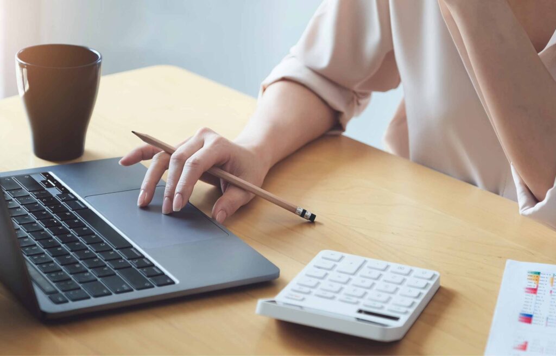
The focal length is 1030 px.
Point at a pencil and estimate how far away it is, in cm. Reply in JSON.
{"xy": [234, 181], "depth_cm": 91.6}
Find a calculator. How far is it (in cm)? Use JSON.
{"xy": [354, 297], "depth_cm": 76.2}
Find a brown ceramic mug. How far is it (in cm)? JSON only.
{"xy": [59, 96], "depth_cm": 96.5}
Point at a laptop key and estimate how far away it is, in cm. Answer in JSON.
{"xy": [103, 229], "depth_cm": 83.7}
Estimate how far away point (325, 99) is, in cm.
113.7
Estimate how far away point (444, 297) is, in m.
0.801
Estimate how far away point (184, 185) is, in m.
0.891
